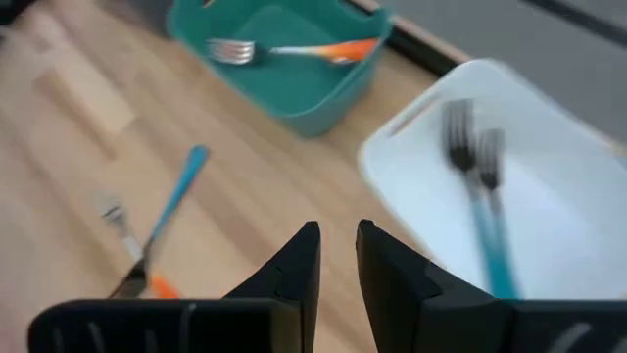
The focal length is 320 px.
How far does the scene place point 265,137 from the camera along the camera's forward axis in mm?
355

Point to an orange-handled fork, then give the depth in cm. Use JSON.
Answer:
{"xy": [295, 49], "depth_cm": 34.2}

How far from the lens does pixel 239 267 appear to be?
318 millimetres

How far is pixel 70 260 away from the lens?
35.5cm

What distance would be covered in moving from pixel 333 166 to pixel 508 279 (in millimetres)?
187

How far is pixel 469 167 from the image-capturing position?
29.8 cm

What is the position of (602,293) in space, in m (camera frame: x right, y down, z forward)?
(0.220, 0.087, 0.237)

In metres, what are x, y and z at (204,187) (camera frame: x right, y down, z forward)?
(-0.118, 0.011, 0.351)

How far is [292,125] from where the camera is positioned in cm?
29.6

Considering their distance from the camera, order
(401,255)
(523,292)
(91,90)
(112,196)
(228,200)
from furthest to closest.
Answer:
(91,90), (112,196), (228,200), (523,292), (401,255)

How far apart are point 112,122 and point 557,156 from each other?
0.476m

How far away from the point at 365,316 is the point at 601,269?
0.614 ft

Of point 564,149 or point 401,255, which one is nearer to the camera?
point 401,255

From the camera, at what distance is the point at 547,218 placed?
0.278 meters

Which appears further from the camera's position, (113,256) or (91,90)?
(91,90)

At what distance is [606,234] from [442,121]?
5.98 inches

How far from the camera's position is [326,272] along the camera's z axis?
302mm

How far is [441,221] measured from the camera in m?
0.294
